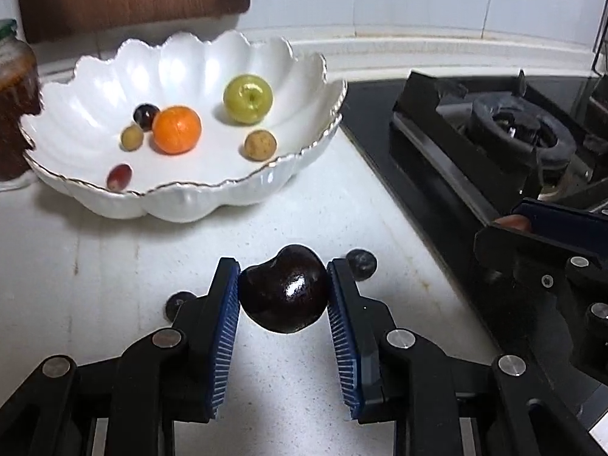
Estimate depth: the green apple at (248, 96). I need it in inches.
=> 13.5
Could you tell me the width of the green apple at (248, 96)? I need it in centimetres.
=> 4.7
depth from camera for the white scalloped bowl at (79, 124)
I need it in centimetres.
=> 32.9
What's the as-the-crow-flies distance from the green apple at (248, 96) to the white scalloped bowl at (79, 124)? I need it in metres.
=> 0.171
